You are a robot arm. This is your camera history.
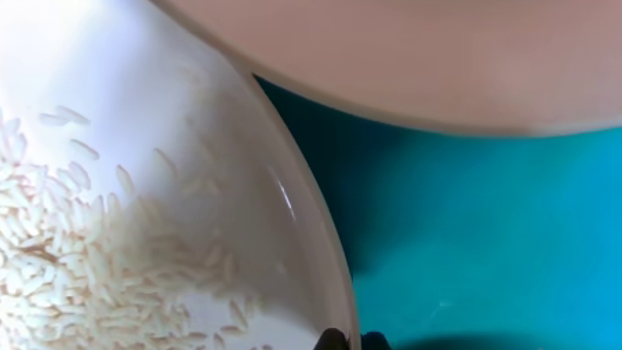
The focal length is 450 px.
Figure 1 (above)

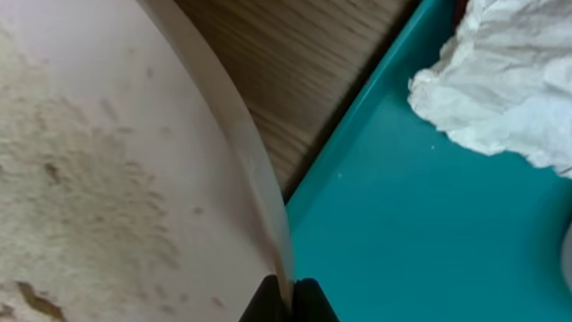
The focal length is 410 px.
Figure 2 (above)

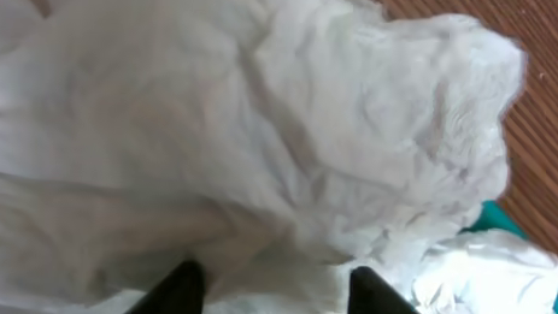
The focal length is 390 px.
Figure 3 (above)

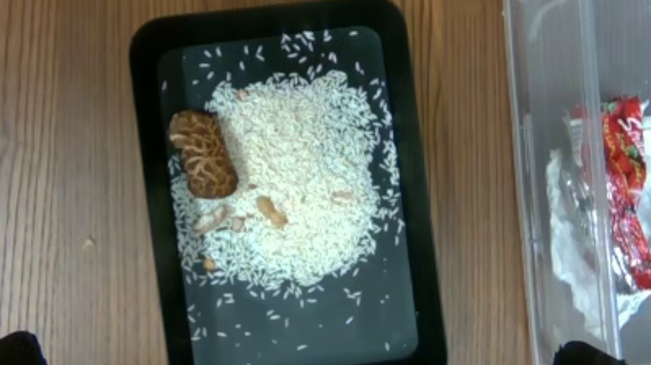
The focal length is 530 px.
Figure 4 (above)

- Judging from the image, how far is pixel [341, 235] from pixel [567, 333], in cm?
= 18.1
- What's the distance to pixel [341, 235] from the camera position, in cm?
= 39.4
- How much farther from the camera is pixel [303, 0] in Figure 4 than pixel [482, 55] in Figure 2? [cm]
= 18.9
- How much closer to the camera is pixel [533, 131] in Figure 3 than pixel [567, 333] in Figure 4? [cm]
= 23.8
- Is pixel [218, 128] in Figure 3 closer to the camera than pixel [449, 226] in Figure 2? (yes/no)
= Yes
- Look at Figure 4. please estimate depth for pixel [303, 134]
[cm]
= 39.0
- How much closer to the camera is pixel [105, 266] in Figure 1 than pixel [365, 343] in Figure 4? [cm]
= 28.2
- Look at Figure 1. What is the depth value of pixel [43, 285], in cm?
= 11.8
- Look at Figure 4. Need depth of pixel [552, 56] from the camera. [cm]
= 38.1
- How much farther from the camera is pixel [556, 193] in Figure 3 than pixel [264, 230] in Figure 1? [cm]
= 6.5
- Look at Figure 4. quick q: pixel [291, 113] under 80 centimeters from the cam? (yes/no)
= Yes
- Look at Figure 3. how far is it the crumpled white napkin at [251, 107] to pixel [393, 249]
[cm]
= 6.1
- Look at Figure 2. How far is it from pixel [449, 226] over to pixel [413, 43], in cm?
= 12.5
